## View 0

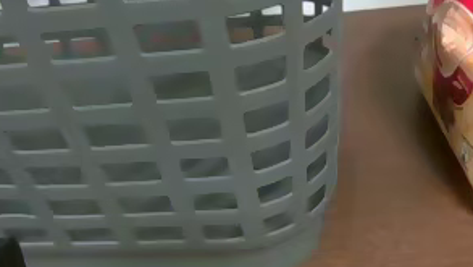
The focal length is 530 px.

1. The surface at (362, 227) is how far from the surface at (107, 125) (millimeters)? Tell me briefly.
About 171 mm, straight-line.
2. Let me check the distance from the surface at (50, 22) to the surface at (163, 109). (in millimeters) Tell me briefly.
Looks like 53 mm.
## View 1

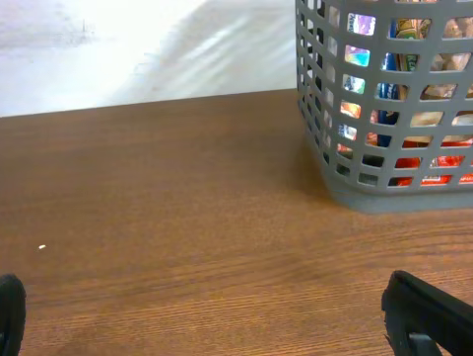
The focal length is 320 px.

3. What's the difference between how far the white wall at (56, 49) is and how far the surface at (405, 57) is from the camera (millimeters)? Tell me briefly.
283 mm behind.
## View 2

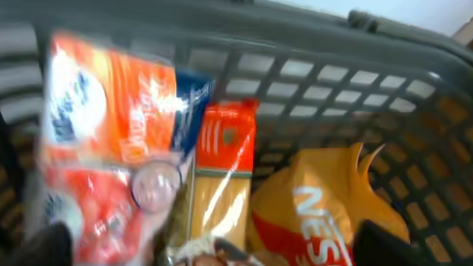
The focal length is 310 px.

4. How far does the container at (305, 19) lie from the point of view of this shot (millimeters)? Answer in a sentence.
It's about 197 mm away.
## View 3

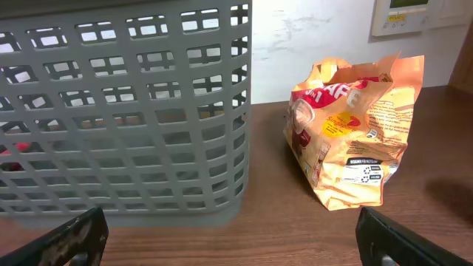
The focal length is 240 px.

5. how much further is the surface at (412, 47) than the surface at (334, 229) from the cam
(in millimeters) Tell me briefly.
Roughly 290 mm.
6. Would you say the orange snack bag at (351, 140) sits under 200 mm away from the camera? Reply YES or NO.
NO
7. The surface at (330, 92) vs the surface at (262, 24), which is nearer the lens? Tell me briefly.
Closer: the surface at (330, 92)
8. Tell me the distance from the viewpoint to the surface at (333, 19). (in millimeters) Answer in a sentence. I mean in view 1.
It's 259 mm away.
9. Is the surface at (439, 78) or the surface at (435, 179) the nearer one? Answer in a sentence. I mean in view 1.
The surface at (439, 78) is in front.
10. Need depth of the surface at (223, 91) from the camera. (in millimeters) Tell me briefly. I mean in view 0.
208 mm from the camera.
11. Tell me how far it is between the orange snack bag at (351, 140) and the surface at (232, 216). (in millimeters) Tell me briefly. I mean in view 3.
Looks like 168 mm.
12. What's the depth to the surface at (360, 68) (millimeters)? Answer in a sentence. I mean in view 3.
That's 295 mm.
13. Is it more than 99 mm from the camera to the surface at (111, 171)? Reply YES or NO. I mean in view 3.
YES
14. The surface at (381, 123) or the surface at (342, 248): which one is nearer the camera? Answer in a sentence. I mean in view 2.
It looks like the surface at (342, 248) is nearer.
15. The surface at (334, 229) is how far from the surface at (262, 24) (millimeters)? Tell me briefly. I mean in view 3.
Just about 438 mm.
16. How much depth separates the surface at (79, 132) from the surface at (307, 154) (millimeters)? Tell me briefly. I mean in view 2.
About 134 mm.
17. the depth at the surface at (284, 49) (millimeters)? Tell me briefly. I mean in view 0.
Maybe 202 mm.
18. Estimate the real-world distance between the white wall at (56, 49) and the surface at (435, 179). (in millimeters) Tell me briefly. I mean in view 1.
Best guess: 572 mm.
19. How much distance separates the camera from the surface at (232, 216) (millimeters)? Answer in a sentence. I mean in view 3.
The camera is 300 mm from the surface at (232, 216).
